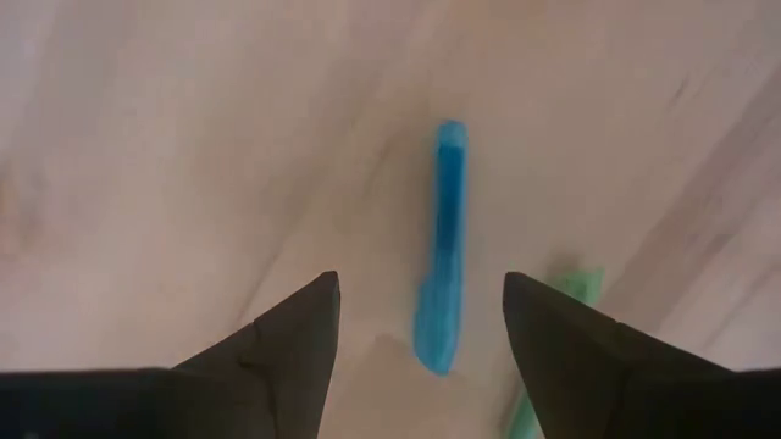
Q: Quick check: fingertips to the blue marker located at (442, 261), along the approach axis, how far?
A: 32 mm
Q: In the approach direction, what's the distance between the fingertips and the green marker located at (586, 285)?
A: 36 mm
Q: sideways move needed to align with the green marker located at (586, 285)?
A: 65 mm right
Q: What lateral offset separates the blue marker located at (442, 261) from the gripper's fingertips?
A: 9 mm right
